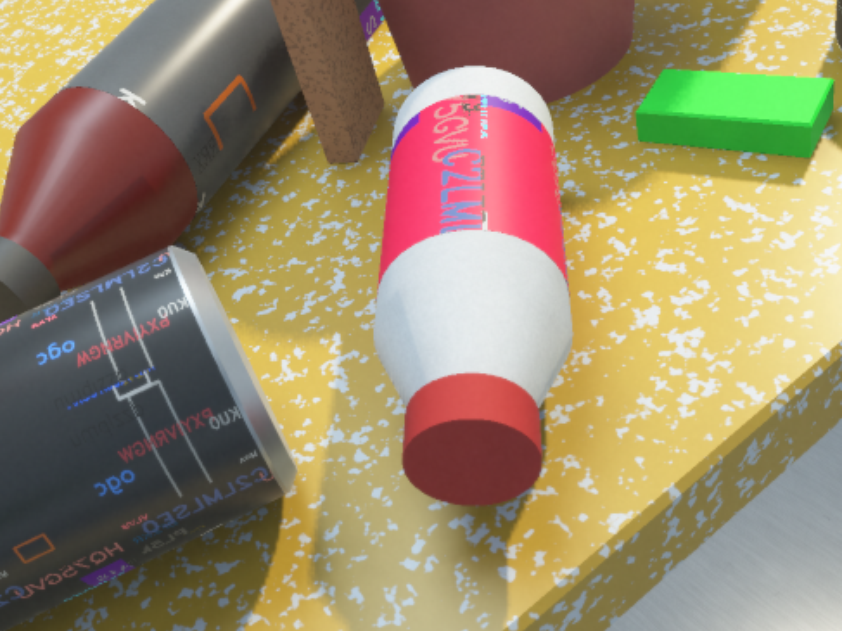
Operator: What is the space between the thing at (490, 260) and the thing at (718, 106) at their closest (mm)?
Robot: 31 millimetres
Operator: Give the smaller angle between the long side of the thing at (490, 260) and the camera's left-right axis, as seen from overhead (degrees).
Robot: 88°
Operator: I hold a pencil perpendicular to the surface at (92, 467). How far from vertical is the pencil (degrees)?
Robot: 61°
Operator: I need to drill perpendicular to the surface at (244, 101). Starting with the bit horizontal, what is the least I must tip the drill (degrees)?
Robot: 2°
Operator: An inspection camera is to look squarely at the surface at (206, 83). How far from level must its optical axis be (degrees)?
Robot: 29°
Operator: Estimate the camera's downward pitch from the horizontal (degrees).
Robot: 41°
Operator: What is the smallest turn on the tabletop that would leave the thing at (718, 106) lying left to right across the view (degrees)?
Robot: 29°
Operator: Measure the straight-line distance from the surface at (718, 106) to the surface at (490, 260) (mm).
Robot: 120 millimetres
